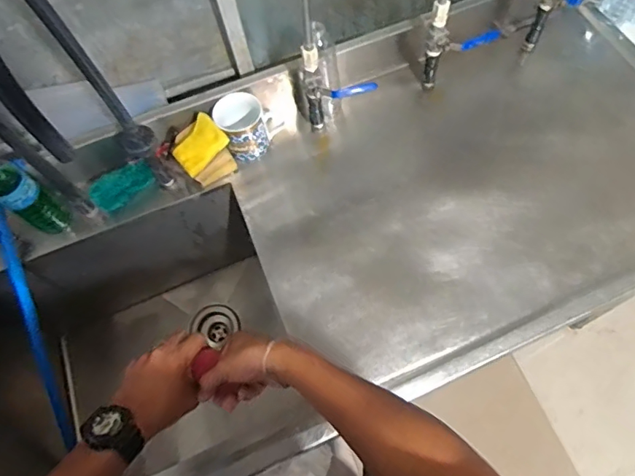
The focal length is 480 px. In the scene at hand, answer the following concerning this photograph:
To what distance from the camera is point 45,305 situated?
1.002m

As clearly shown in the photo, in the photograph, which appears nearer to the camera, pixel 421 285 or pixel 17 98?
pixel 17 98

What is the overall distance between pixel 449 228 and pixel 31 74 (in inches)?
30.28

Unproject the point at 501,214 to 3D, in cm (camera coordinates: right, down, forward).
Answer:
(32.7, -4.2, 84.4)

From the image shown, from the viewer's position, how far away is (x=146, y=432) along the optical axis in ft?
1.964

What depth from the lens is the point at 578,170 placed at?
86.0cm

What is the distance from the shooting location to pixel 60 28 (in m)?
0.555

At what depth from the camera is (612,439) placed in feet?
4.867

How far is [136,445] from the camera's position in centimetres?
56.3

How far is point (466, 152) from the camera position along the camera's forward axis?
35.69 inches

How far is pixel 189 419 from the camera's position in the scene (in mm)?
1097

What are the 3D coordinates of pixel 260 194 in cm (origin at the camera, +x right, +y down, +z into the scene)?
(-10.5, -8.1, 90.0)

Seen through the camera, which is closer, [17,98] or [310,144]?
[17,98]

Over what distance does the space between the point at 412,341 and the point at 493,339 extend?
0.127 m

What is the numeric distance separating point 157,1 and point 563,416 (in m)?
1.587

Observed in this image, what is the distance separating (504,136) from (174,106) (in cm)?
61.9

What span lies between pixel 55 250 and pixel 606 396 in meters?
1.627

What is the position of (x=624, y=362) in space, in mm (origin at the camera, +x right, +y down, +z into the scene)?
(1006, 406, 1570)

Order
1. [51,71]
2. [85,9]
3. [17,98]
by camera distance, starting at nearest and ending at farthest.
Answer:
[17,98]
[85,9]
[51,71]

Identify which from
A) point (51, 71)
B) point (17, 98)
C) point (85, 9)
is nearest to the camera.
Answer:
point (17, 98)

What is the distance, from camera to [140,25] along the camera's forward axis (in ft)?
2.735

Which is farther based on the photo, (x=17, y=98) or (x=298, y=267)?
(x=298, y=267)

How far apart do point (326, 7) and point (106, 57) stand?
411 millimetres
